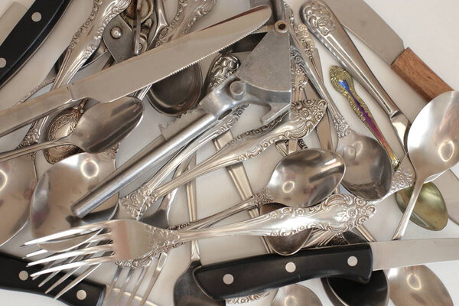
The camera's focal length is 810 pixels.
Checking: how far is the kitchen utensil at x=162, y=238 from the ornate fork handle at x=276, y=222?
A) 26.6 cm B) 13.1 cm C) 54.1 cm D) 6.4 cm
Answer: D
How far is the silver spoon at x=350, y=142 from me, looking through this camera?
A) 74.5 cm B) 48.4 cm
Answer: B
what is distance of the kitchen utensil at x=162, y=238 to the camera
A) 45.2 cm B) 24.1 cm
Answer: A
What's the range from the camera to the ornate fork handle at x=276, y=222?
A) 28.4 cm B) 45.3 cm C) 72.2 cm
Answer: B
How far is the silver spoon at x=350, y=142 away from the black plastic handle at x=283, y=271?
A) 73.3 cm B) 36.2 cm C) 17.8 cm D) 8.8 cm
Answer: D
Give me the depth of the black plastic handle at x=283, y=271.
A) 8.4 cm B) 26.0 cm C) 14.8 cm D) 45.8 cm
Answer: D
